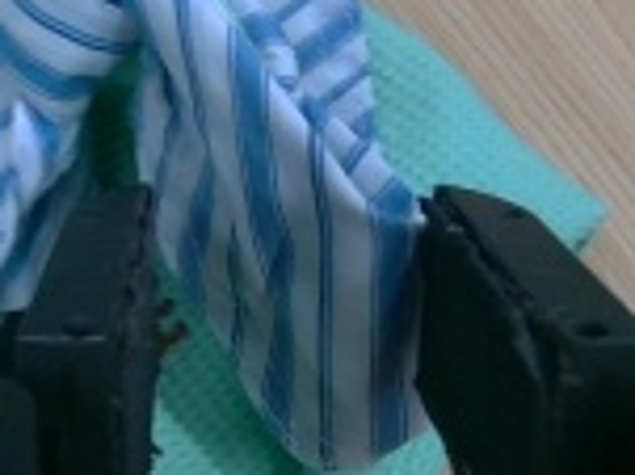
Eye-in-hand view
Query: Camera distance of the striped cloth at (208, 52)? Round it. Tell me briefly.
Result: Depth: 9 centimetres.
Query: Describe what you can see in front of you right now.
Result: A blue and white striped cloth lies bunched up, with part of it hanging between my two dark gripper fingers. Beneath it is a textured teal-green cloth, resting on a light surface with a wood grain.
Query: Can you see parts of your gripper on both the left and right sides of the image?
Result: Yes, a dark gripper finger is visible on each side.
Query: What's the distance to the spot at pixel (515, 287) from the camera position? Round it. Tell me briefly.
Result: 8 centimetres or so.
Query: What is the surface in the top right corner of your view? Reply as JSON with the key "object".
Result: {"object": "light wood-grain surface"}
